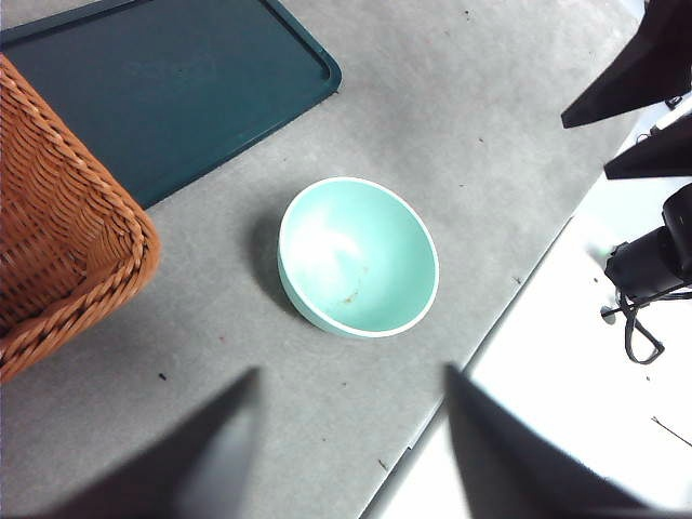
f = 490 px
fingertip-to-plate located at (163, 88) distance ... 13.7 in
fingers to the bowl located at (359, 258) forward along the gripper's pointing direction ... 10.8 in
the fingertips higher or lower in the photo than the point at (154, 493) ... higher
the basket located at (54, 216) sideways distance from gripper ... left by 7.2 in
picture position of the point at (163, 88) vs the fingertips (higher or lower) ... higher
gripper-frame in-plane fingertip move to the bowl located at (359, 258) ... right by 0.1 in, down by 2.7 in
